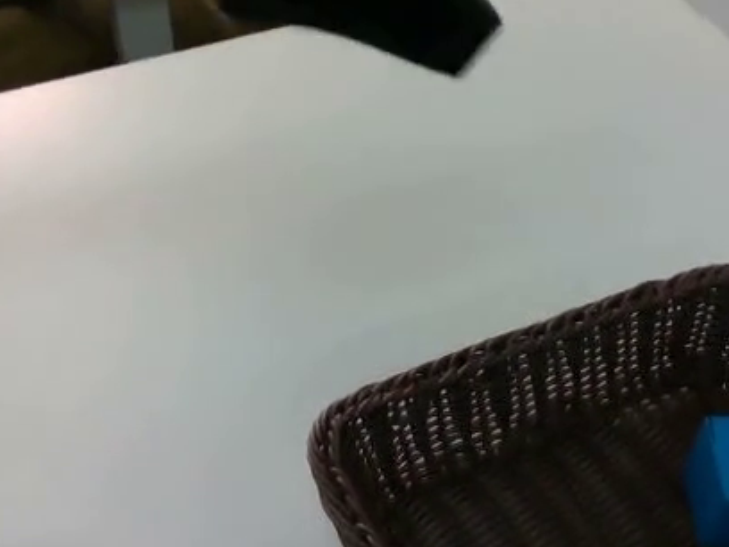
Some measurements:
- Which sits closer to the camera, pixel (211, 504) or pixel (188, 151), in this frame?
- pixel (211, 504)
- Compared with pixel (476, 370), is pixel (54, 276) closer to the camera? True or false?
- false
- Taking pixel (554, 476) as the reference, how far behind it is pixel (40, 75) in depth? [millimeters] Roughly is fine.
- 1528 mm
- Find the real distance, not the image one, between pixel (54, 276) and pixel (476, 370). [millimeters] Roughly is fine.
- 290 mm
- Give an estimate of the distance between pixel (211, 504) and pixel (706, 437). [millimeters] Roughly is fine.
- 261 mm
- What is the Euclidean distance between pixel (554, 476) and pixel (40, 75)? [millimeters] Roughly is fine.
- 1756 mm
